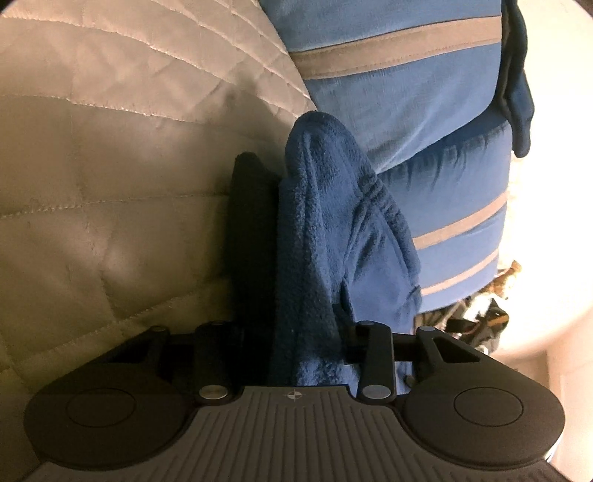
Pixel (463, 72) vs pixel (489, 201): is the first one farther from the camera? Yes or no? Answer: No.
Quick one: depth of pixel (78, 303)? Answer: About 6.9 cm.
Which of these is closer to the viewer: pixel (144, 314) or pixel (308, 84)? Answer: Pixel (144, 314).
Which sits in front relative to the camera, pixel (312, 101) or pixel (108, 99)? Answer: Pixel (108, 99).
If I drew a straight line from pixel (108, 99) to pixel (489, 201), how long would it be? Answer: About 63.7 cm.
